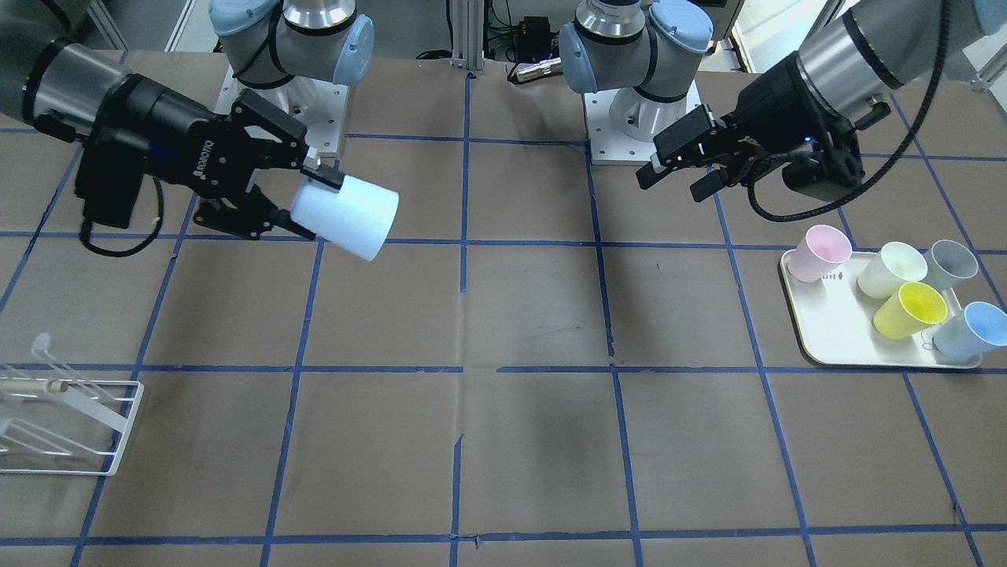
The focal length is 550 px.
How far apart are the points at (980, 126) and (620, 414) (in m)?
1.052
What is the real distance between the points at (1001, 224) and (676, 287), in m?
0.667
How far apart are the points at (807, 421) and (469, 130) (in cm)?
79.1
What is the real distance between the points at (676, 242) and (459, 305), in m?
0.410
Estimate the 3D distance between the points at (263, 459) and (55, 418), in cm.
30.7
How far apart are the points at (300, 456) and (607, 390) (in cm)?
46.0
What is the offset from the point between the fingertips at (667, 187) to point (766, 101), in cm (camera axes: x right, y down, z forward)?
4.8, -5.1, -12.6
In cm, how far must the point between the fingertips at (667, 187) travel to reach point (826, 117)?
17.4
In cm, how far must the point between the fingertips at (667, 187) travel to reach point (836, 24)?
21.0
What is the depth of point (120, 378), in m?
0.814
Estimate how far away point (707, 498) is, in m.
0.773
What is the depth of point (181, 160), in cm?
44.9
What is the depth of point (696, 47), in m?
0.936
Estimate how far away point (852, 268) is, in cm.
97.2
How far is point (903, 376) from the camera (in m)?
0.876
